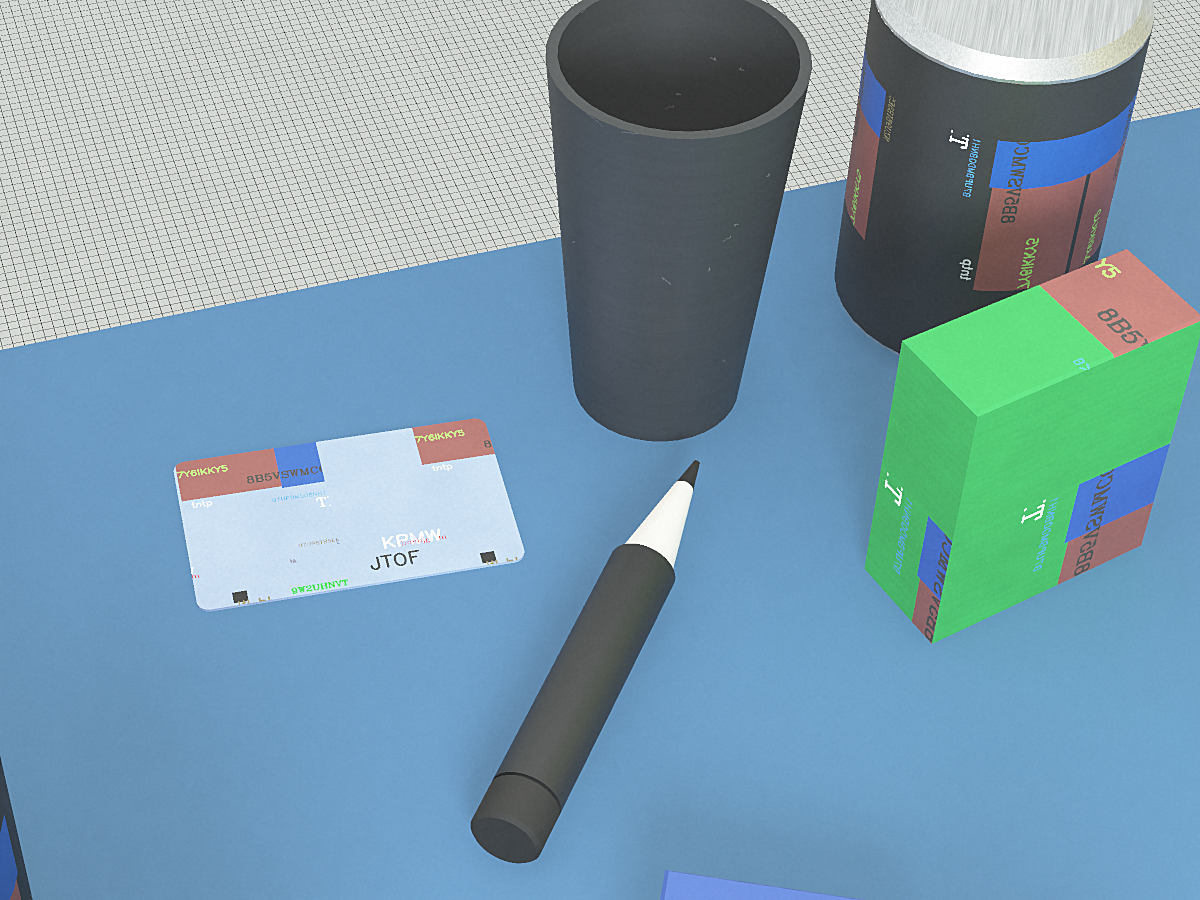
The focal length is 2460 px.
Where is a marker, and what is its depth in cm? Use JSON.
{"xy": [583, 685], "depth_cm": 59.5}
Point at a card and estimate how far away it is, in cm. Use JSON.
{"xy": [344, 514], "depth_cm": 65.4}
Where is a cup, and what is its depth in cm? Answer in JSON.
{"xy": [669, 197], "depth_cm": 60.7}
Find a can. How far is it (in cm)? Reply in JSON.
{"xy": [982, 152], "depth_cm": 64.2}
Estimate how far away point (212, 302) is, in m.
1.884
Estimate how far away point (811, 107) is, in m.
2.082
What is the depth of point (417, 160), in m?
2.014
